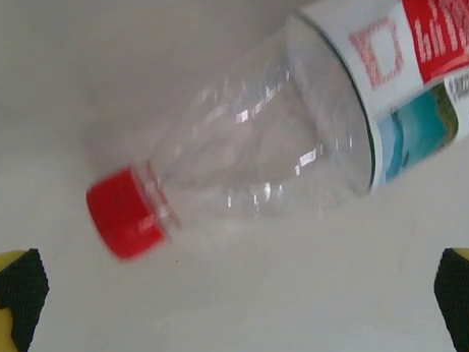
side-to-side offset of the red cap from fingertips
I need it in centimeters.
3.7 to the left
What's the remaining forward stroke to the red cap, in centimeters? Just the number.
3.6
